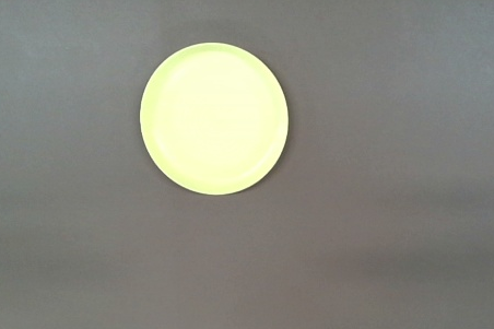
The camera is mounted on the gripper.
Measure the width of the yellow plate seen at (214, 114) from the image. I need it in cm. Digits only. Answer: 18.5
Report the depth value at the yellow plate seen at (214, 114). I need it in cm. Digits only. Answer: 53.9
